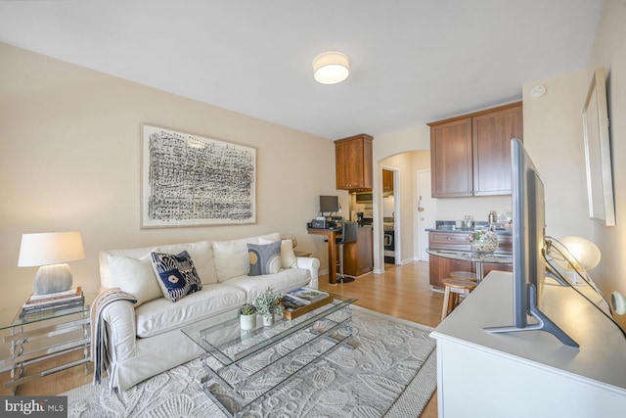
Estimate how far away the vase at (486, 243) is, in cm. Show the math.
Edge pixels: (471, 244), (498, 244)
Actual span ≈ 24.4 cm
Apparent span = 498 − 471 = 27 px
Focal length ≈ 250 px
Depth = focal length × actual span / apparent span = 250 × 24.4 / 27 = 225.9 cm
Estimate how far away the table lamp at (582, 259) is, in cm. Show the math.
Edge pixels: (578, 236), (578, 283)
Actual span ≈ 24.1 cm
Apparent span = 283 − 236 = 47 px
Depth = focal length × actual span / apparent span = 250 × 24.1 / 47 = 128.2 cm
